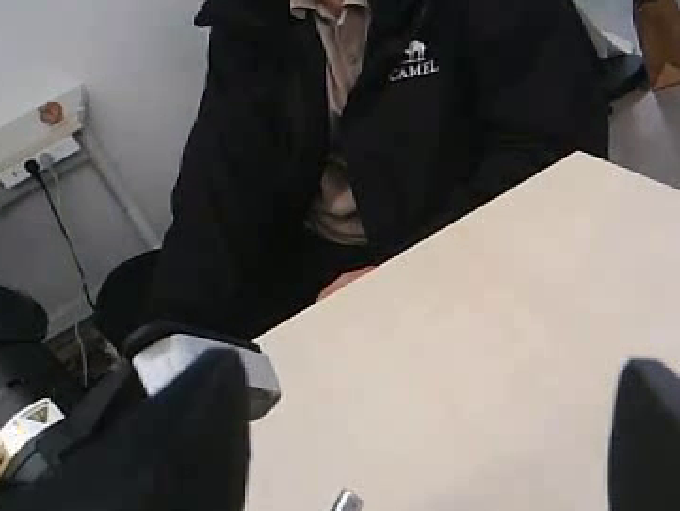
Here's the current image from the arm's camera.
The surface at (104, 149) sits 2.98 metres from the camera.
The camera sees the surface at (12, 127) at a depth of 2.91 metres.
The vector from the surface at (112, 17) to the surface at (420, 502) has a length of 2.59 metres.
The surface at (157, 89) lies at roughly 3.02 metres from the camera.
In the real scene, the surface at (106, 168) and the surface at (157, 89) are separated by 0.32 metres, point to point.
